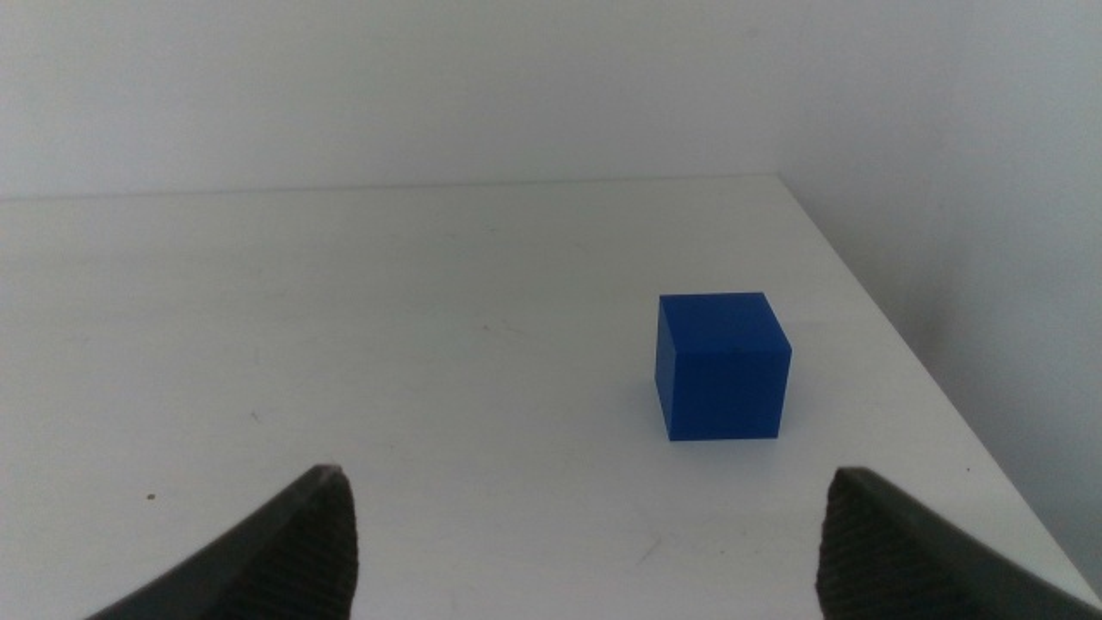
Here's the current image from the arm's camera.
the blue cube distance from viewpoint (inches) = 13.4
the blue cube width across (inches) = 2.5
